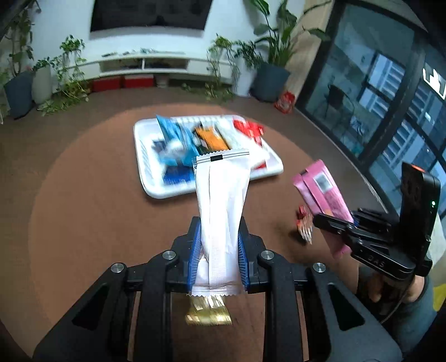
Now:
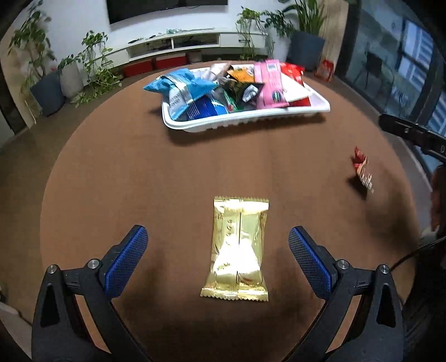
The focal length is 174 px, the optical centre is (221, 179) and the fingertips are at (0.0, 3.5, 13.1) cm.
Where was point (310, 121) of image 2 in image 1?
[265, 180]
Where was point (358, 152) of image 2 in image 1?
[301, 209]
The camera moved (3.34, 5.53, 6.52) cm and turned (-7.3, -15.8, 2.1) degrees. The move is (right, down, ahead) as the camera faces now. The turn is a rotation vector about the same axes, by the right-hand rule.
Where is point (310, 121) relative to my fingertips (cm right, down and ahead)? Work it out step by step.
Match in image 1: (265, 180)
Lens distortion: too large to triangulate
Depth by eye ≈ 24.6 cm
Right of the camera ≈ 14.6 cm
Down from the camera ≈ -9.5 cm
Offset = (right, down, depth) − fingertips = (14.6, -9.5, 24.6) − (0.0, 3.5, 13.1) = (14.6, -13.0, 11.5) cm
Between the fingers? no
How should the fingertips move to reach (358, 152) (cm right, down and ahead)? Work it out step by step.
Match in image 1: (301, 209)
Lens distortion: too large to triangulate
Depth by eye ≈ 20.2 cm
Right of the camera ≈ 20.9 cm
Down from the camera ≈ -4.1 cm
Offset = (right, down, depth) − fingertips = (20.9, -4.1, 20.2) − (0.0, 3.5, 13.1) = (20.9, -7.6, 7.1) cm
Between the fingers? no
